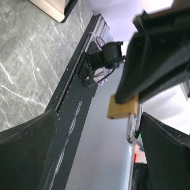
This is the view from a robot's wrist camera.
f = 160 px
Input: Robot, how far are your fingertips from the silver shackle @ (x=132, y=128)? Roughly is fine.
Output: approximately 38 mm
